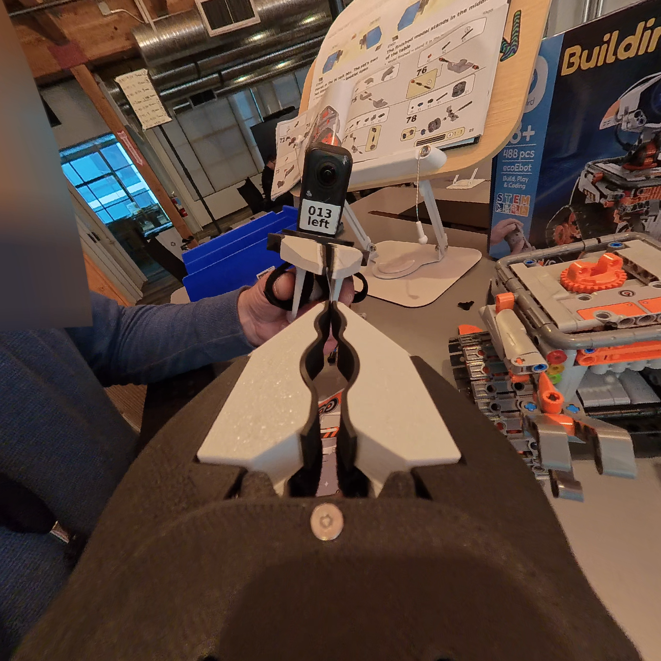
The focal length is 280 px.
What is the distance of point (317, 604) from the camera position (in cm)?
4.1

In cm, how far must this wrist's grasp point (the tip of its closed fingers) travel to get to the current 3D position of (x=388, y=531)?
11.6

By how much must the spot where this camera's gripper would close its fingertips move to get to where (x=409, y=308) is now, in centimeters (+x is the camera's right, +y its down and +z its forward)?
(10.9, -1.5, 23.5)

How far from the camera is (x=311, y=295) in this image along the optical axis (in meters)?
0.231

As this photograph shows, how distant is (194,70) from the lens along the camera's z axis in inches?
183.18

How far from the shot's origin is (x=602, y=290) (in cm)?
15.3

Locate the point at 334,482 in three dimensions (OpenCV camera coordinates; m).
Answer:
(0.003, 0.121, 0.221)

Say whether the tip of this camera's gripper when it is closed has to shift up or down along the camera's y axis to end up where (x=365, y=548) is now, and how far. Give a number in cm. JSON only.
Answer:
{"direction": "down", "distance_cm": 5.1}

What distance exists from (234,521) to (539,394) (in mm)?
147

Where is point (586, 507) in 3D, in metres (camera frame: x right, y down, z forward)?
(0.161, 0.111, 0.174)

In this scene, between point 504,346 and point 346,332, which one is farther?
point 504,346

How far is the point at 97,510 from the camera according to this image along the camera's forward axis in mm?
243

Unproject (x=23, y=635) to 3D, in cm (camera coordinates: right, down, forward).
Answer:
(-18.9, 18.8, 17.1)

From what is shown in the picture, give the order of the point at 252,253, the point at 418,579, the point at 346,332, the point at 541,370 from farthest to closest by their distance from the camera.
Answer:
the point at 252,253, the point at 541,370, the point at 346,332, the point at 418,579

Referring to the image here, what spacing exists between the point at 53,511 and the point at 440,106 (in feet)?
1.688

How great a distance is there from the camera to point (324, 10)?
4.349 meters

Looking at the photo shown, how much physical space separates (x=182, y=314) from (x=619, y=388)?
16.90 inches

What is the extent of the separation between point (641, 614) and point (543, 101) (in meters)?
0.395

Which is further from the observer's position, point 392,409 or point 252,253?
point 252,253

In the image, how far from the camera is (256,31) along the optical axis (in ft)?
12.774

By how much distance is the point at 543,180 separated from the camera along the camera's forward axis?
0.988ft

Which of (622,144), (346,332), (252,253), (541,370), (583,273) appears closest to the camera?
(346,332)

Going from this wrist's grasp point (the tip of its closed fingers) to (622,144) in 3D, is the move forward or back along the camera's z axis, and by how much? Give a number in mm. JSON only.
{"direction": "forward", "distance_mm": 81}

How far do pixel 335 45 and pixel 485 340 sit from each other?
50.3 cm

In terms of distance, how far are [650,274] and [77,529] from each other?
1.424 feet

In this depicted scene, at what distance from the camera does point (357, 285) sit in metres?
0.480

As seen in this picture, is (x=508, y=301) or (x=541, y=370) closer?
(x=541, y=370)
